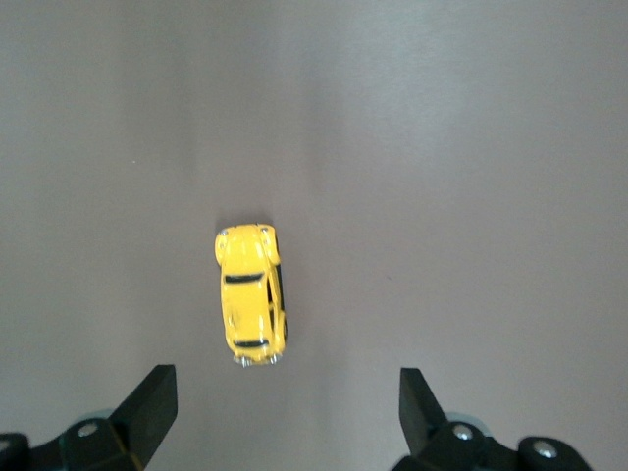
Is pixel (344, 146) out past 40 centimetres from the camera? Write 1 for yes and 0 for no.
0
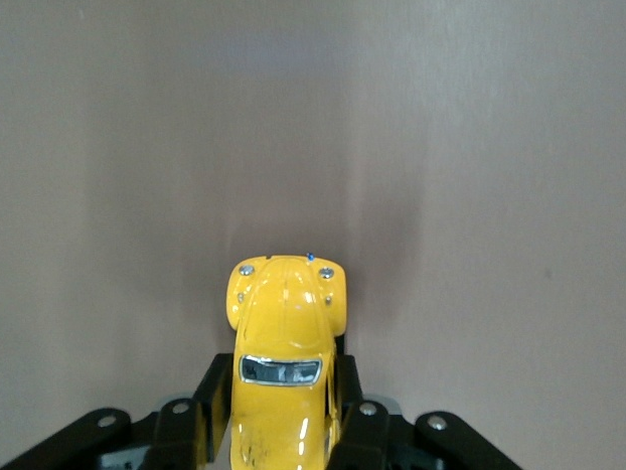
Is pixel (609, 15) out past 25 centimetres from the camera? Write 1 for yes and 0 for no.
0
